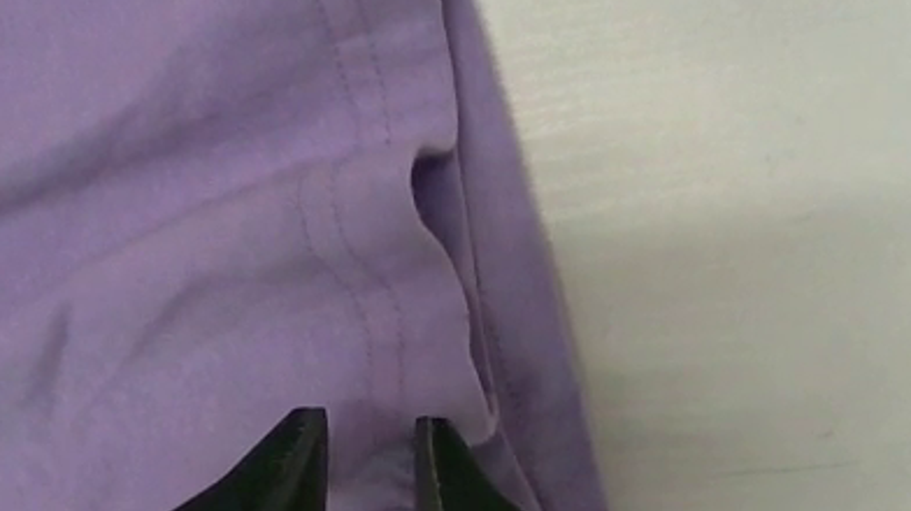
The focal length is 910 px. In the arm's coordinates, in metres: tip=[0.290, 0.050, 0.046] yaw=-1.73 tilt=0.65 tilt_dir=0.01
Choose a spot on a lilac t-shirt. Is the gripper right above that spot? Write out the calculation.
Lilac t-shirt: pixel (122, 168)
Going straight down, the gripper lands at: (390, 389)
Offset right in the picture: about -0.052 m
Offset up in the picture: about 0.041 m
Picture right, in the arm's axes = (cos(yaw), sin(yaw)) = (cos(-1.73), sin(-1.73)) = (-0.159, -0.987)
Picture up, in the arm's axes = (-sin(yaw), cos(yaw)) = (0.987, -0.159)
Move = offset right * picture right + offset up * picture up = -0.052 * (-0.159, -0.987) + 0.041 * (0.987, -0.159) = (0.049, 0.045) m
Goal = tip + move = (0.290, 0.050) + (0.049, 0.045) = (0.339, 0.095) m
Distance to move = sqrt(0.049^2 + 0.045^2) = 0.067 m
Lined up (within 0.02 m)? 0.067 >= 0.02, so no
